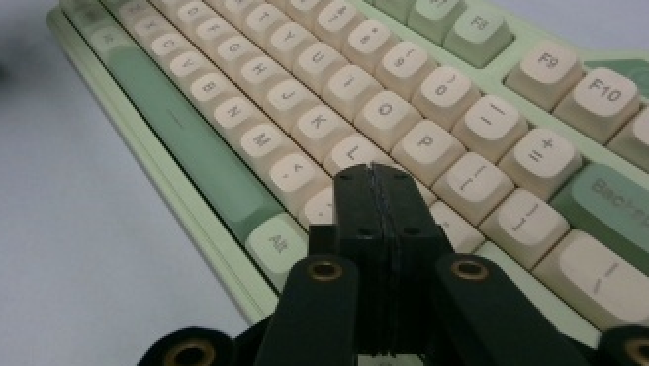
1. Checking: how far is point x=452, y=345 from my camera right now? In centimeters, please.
Point x=452, y=345 sits 6.2 cm from the camera.
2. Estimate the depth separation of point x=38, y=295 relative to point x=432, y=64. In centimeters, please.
The range offset of point x=38, y=295 beyond point x=432, y=64 is 2.3 cm.
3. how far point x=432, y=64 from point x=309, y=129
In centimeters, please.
The direct distance between point x=432, y=64 and point x=309, y=129 works out to 4.9 cm.
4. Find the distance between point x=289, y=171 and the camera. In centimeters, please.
Point x=289, y=171 appears at a camera distance of 14.4 cm.
